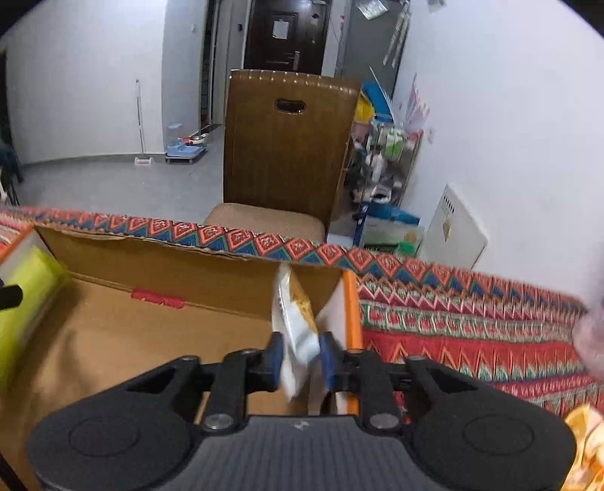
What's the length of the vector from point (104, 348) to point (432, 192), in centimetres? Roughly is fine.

~133 cm

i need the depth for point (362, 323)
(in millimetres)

~238 mm

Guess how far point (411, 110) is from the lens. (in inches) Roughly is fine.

~59 in

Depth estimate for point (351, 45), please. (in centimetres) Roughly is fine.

~175 cm

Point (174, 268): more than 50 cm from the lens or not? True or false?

false

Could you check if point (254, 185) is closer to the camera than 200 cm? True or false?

true

